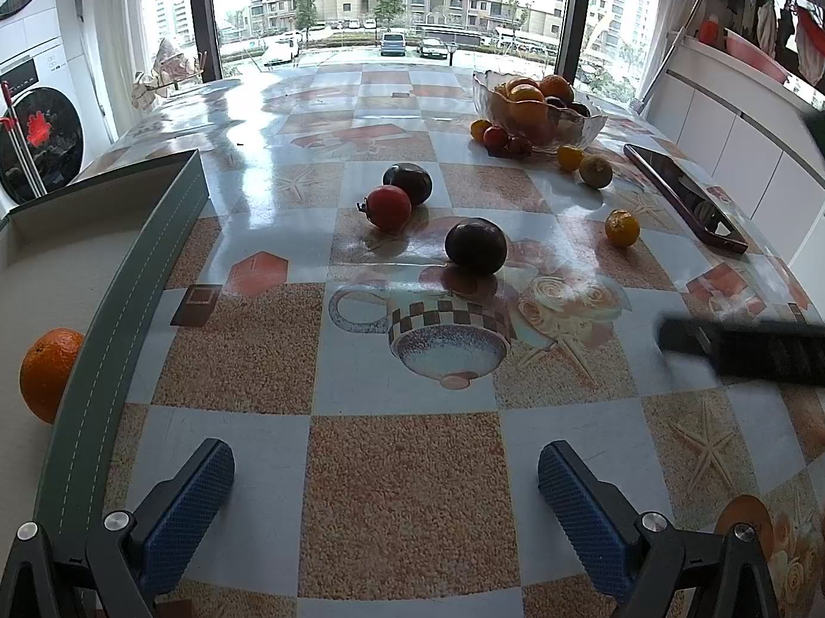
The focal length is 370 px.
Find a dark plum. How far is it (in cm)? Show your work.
Location: (476, 244)
Edges: (448, 231), (506, 259)
Size in the image = √((506 − 448)² + (259 − 231)²) = 64 px
Physical size ≈ 2.9 cm
Depth = focal length × physical size / size in the image = 370 × 2.9 / 64 = 16.8 cm
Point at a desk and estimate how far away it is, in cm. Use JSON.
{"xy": [405, 485], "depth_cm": 10.9}
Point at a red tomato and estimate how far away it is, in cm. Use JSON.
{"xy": [390, 206], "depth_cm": 17.4}
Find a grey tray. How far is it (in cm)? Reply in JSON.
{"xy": [113, 335], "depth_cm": 11.4}
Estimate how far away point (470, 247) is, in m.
0.156
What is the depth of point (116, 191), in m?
0.193
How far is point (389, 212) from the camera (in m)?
0.176
